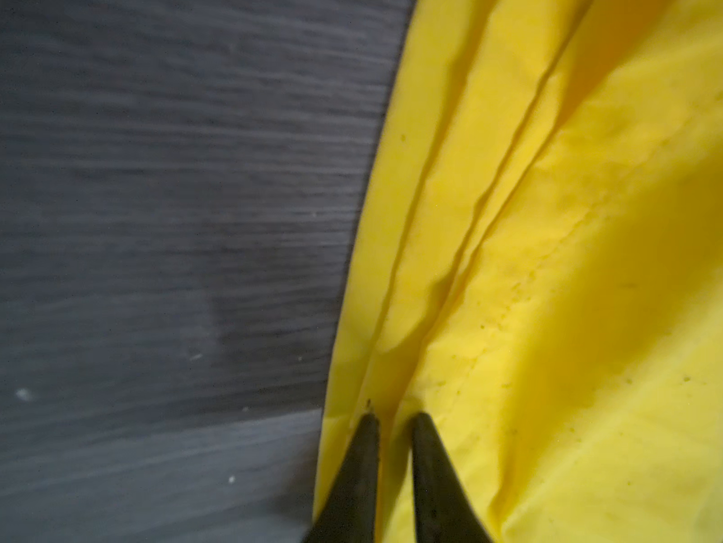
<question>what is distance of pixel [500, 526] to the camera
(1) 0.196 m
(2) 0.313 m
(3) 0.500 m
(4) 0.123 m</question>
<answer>4</answer>
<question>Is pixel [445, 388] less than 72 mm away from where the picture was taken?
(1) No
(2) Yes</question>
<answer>1</answer>
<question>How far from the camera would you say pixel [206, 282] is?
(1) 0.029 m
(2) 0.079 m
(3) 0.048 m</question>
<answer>2</answer>
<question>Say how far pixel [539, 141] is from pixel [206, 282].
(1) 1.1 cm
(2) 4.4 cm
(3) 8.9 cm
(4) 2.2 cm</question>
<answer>3</answer>
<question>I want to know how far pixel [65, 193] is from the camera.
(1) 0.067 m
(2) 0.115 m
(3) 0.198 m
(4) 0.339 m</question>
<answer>1</answer>
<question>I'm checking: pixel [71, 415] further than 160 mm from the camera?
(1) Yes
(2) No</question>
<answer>2</answer>
